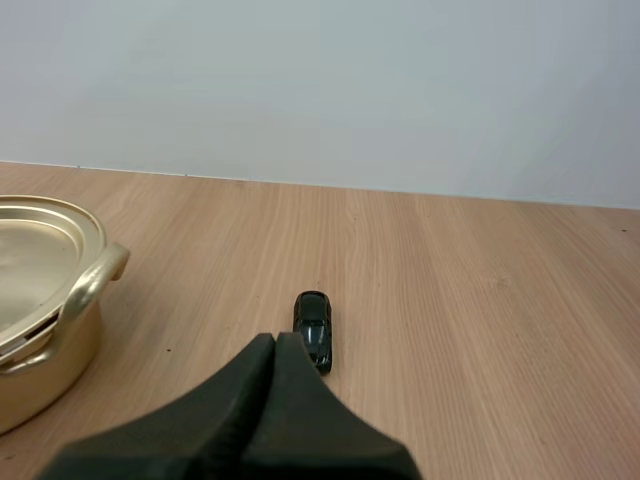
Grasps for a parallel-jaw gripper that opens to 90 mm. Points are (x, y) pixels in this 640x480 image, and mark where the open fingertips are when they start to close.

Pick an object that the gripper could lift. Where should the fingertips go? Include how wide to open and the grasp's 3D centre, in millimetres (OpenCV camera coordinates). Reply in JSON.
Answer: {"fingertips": [[278, 337], [345, 337]], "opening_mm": 48, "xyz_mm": [-7, 68, 281]}

